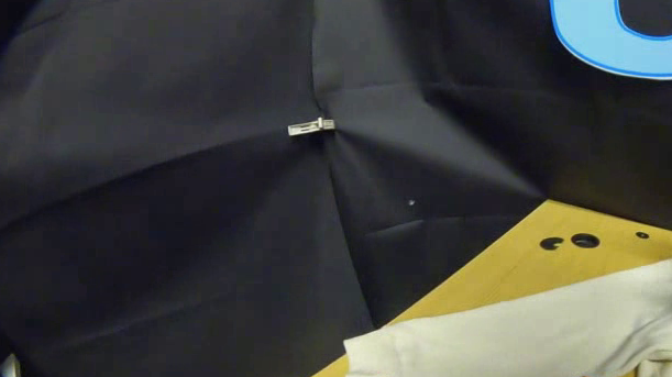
From where the picture was taken, the spot at 485,240 is about 74.0 cm away.
The offset in depth of the spot at 266,375 relative to the spot at 492,121 is 11.5 cm.
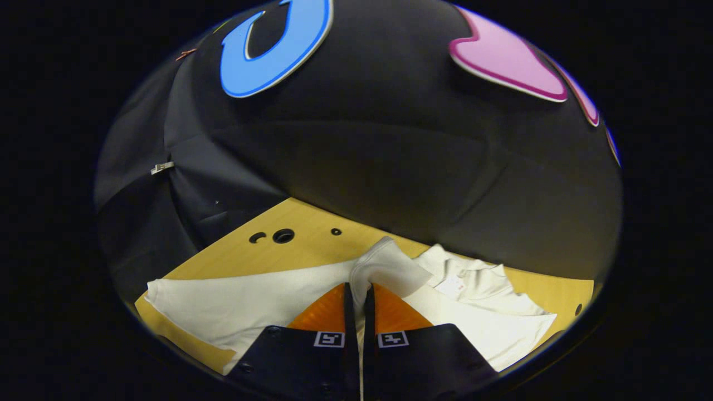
From where the picture was taken, the spot at 440,82 is about 10.9 cm away.
The offset in depth of the sleeve cuff at 387,267 relative to the spot at 346,288 is 3.7 cm.
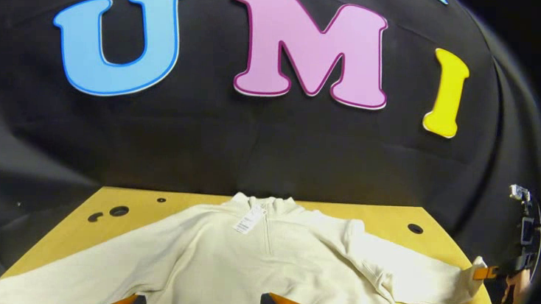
From where the picture was taken, the cream long-sleeved garment at 238,277 is about 33.5 cm away.
The offset in depth of the spot at 377,186 relative to the spot at 147,254 is 25.6 cm.
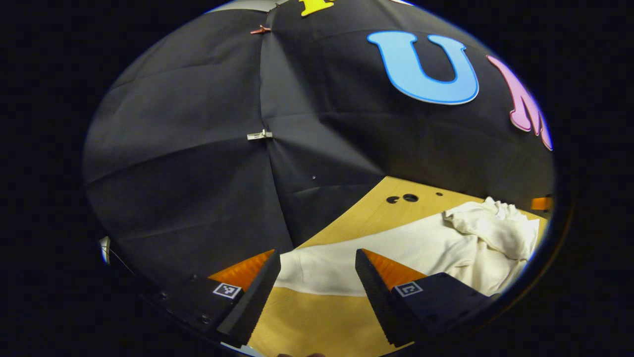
From where the picture was taken, the spot at 203,222 is about 48.5 cm away.
The offset in depth of the spot at 331,206 relative to the spot at 397,118 is 28.5 cm.
